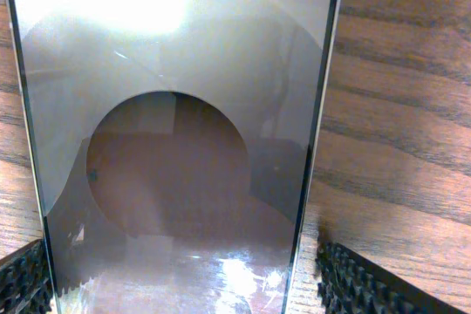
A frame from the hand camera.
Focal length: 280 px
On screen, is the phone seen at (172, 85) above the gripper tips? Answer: Yes
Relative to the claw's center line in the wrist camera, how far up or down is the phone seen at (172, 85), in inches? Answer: Up 2.2 in
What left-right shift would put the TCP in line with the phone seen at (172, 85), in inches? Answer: Left 0.2 in
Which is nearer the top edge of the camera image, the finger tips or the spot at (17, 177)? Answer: The spot at (17, 177)
